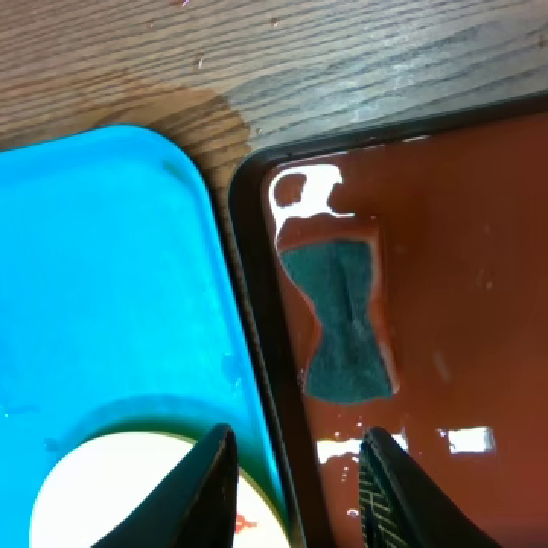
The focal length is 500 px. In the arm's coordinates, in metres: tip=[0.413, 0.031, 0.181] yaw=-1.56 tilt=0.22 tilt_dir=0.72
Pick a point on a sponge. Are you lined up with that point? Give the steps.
Sponge: pixel (332, 265)
Going straight down, the gripper lands at: (342, 262)
Offset right in the image ≈ -0.005 m
Offset up in the image ≈ -0.002 m
Image right, in the arm's axes = (cos(yaw), sin(yaw)) = (cos(-1.56), sin(-1.56)) = (0.011, -1.000)
Image up, in the arm's axes = (-sin(yaw), cos(yaw)) = (1.000, 0.011)
Move = offset right * image right + offset up * image up = -0.005 * (0.011, -1.000) + (-0.002) * (1.000, 0.011) = (-0.002, 0.005) m
Goal = tip + move = (0.413, 0.031) + (-0.002, 0.005) = (0.411, 0.036) m
Distance to move = sqrt((-0.002)^2 + 0.005^2) = 0.005 m
Lined up (within 0.02 m)? 0.005 < 0.02, so yes
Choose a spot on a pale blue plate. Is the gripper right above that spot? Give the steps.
Pale blue plate: pixel (28, 328)
Going straight down, the gripper lands at: (342, 262)
Offset right in the image ≈ -0.204 m
Offset up in the image ≈ -0.060 m
Image right, in the arm's axes = (cos(yaw), sin(yaw)) = (cos(-1.56), sin(-1.56)) = (0.011, -1.000)
Image up, in the arm's axes = (-sin(yaw), cos(yaw)) = (1.000, 0.011)
Move = offset right * image right + offset up * image up = -0.204 * (0.011, -1.000) + (-0.060) * (1.000, 0.011) = (-0.062, 0.203) m
Goal = tip + move = (0.413, 0.031) + (-0.062, 0.203) = (0.351, 0.234) m
Distance to move = sqrt((-0.062)^2 + 0.203^2) = 0.212 m
Lined up (within 0.02 m)? 0.212 >= 0.02, so no
